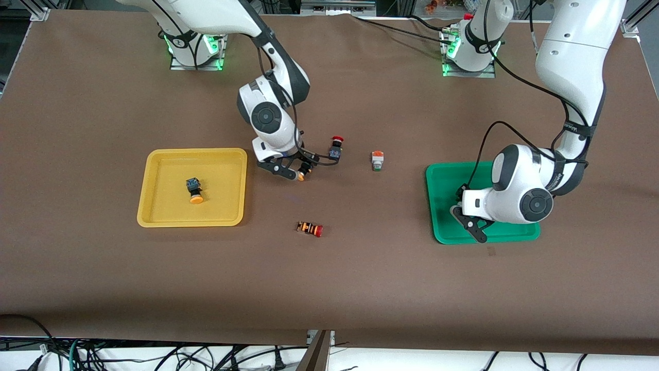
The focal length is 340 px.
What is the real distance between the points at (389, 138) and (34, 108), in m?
1.274
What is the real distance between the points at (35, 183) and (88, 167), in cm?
17.4
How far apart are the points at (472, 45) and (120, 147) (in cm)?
126.4
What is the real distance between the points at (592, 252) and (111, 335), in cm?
145.6
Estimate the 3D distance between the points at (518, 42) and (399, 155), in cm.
68.1
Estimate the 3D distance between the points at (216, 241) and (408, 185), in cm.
63.9
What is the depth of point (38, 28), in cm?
130.8
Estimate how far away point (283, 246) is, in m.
1.045
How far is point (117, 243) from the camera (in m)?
1.045
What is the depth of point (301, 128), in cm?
117.5
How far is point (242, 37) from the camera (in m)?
1.297
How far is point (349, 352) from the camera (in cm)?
95.5
